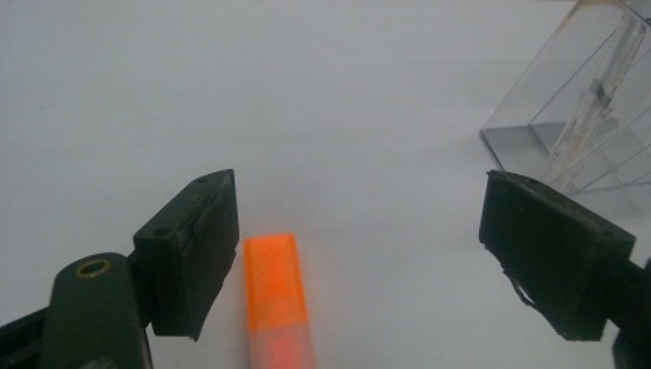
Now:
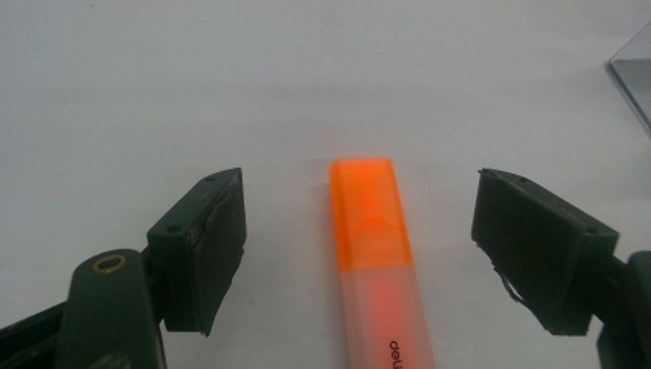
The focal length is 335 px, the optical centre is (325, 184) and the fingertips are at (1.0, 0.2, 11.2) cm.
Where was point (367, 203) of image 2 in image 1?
[270, 273]
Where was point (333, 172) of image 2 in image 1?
[245, 247]
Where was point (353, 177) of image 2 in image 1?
[260, 251]
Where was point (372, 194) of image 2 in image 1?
[275, 265]
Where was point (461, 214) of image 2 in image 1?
[359, 274]
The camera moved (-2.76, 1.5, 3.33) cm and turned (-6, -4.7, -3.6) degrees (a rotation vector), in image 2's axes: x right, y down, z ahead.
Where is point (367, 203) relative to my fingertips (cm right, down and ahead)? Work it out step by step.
Same point in image 1: (270, 273)
Lens distortion: small
With the camera's turn undone = (270, 273) rotated by (6, 4.7, 3.6) degrees = (295, 233)
Shift in x = 295 - 367 = -72 px
Pixels from centre = 295 - 325 = -30 px
Depth = (focal length * move right - pixels from centre * move ahead) / shift = (335 * (-2.76) - (-30) * 3.33) / (-72) = (-924.6 - (-99.9)) / (-72) = -824.7 / (-72) = 11.5 cm
Right of the camera = (x - centre x) * depth / focal length = (367 - 325) * 11.5 / 335 = 1.4 cm
Down from the camera = (y - centre y) * depth / focal length = (203 - 184) * 11.5 / 335 = 0.7 cm
Offset = (right, down, depth) - fingertips = (1.4, 0.7, 11.5) - (1.0, 0.2, 11.2) = (0.4, 0.5, 0.3) cm
Between the fingers? yes
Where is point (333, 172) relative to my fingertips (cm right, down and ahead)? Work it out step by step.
Same point in image 1: (245, 247)
Lens distortion: small
With the camera's turn undone = (245, 247) rotated by (6, 4.7, 3.6) degrees = (272, 206)
Shift in x = 272 - 333 = -61 px
Pixels from centre = 272 - 325 = -53 px
Depth = (focal length * move right - pixels from centre * move ahead) / shift = (335 * (-2.76) - (-53) * 3.33) / (-61) = (-924.6 - (-176.49)) / (-61) = -748.11 / (-61) = 12.3 cm
Right of the camera = (x - centre x) * depth / focal length = (333 - 325) * 12.3 / 335 = 0.3 cm
Down from the camera = (y - centre y) * depth / focal length = (172 - 184) * 12.3 / 335 = -0.4 cm
Offset = (right, down, depth) - fingertips = (0.3, -0.4, 12.3) - (1.0, 0.2, 11.2) = (-0.7, -0.6, 1.1) cm
Between the fingers? maybe
